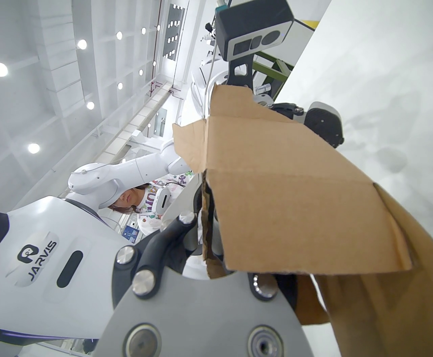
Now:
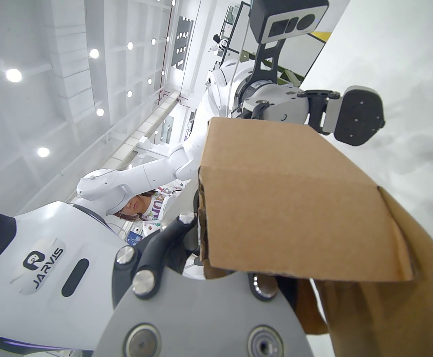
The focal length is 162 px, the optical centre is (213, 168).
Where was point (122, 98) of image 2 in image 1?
[113, 90]
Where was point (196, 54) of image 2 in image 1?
[188, 44]
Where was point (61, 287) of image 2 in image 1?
[56, 278]
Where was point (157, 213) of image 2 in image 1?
[150, 205]
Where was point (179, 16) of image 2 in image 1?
[169, 4]
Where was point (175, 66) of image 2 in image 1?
[167, 56]
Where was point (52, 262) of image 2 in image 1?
[46, 255]
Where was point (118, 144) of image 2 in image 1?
[110, 138]
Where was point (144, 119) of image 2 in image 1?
[137, 112]
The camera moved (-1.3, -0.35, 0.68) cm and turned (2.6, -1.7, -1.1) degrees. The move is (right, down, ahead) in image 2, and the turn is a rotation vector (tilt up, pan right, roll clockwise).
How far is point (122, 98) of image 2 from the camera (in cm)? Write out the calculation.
In image 1: (113, 90)
Lens distortion: small
Corrected for the turn = (113, 90) rotated by (-2.6, 1.7, 1.1) degrees = (123, 98)
Parallax in x = 123 - 122 = 1 px, too small to triangulate
Depth by eye ~ 486.8 cm
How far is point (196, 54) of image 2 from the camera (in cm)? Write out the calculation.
In image 1: (188, 44)
Lens distortion: small
Corrected for the turn = (188, 44) rotated by (-2.6, 1.7, 1.1) degrees = (196, 55)
Parallax in y = 55 - 54 = 1 px, too small to triangulate
Depth by eye ~ 499.8 cm
